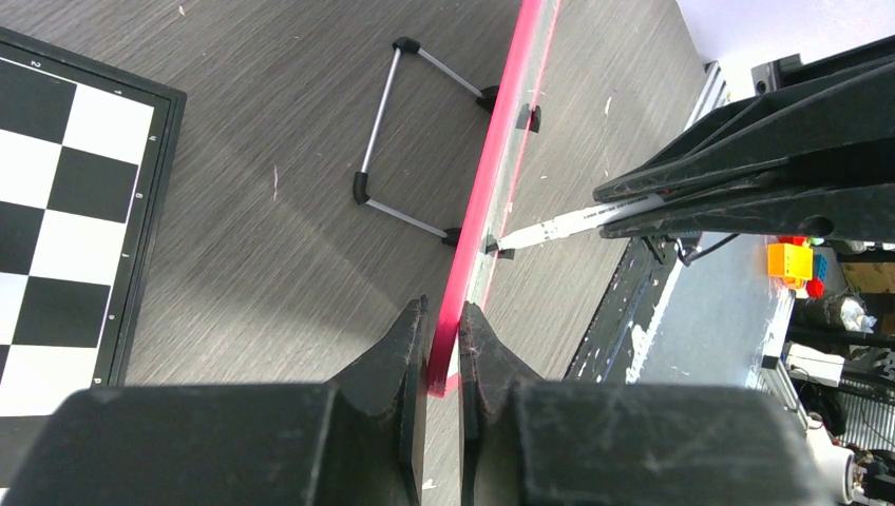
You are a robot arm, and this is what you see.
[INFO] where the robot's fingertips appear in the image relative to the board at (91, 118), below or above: below
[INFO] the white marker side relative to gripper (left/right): right
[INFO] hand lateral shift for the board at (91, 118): 0.195 meters left
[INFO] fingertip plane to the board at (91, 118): 0.137 meters
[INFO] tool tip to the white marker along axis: 0.059 meters
